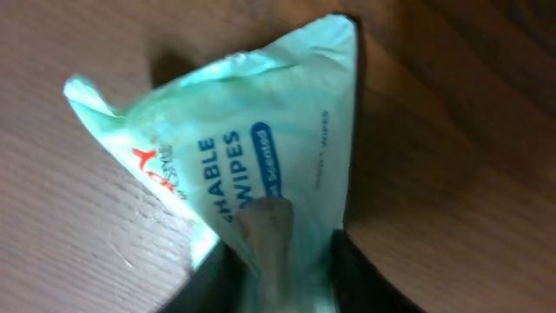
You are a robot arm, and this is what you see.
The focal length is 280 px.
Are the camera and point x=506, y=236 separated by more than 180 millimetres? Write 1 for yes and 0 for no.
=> 0
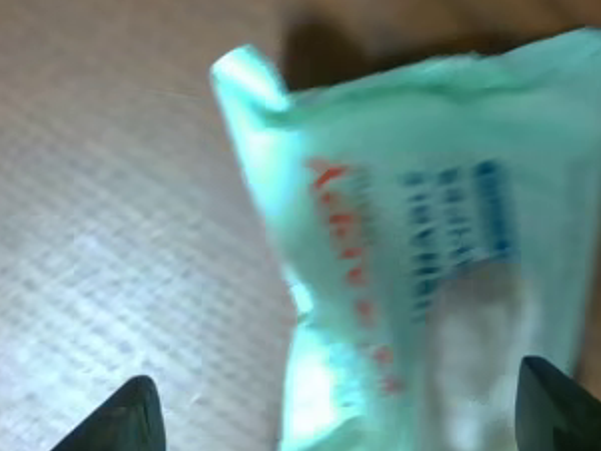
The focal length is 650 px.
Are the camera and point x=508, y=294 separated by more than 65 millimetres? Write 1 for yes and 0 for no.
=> 1
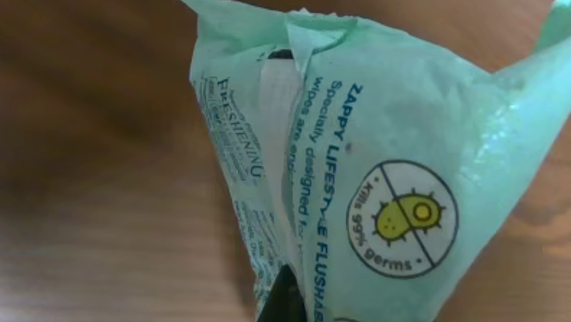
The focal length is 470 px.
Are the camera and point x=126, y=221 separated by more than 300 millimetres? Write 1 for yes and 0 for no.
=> 0
